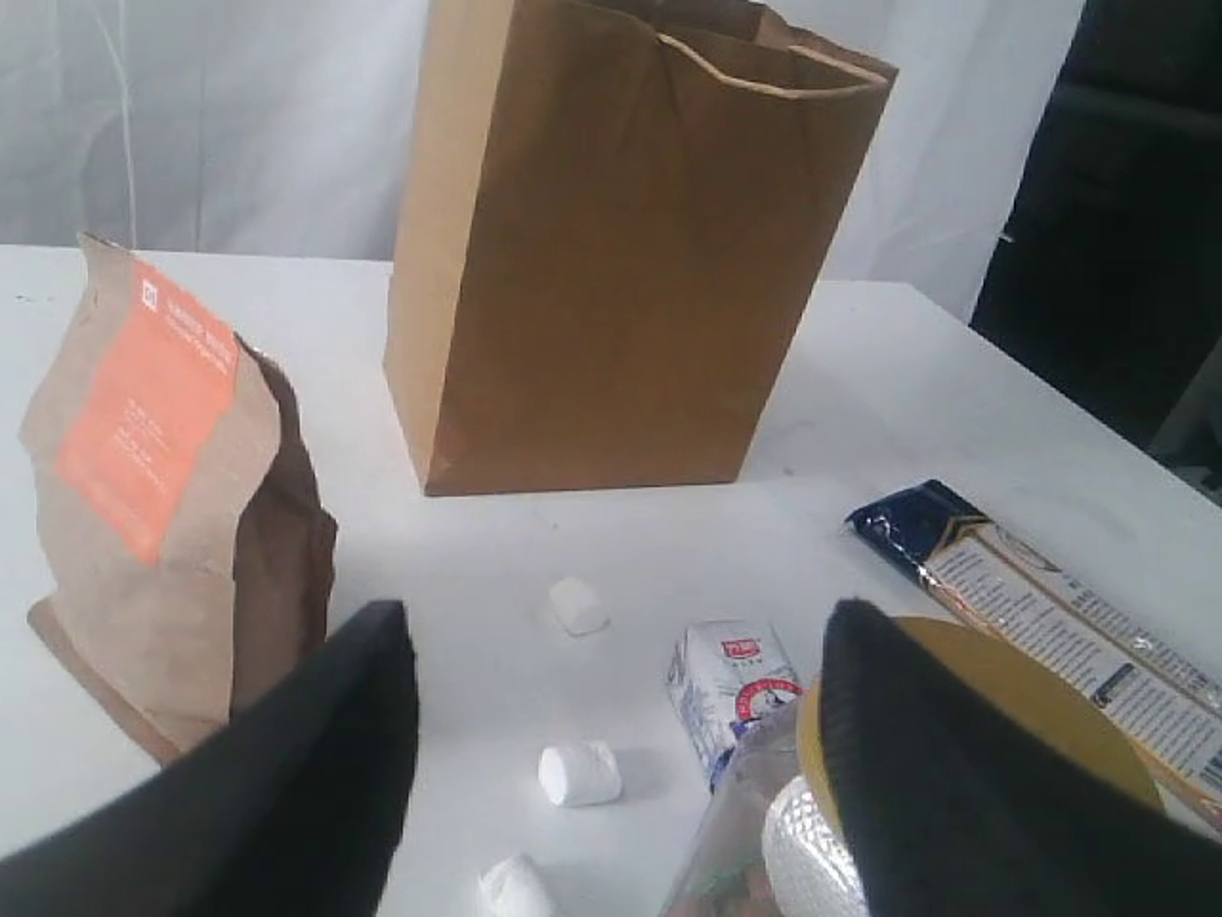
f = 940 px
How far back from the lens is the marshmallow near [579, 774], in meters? around 0.388m
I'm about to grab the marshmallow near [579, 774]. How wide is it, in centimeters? around 3.3cm
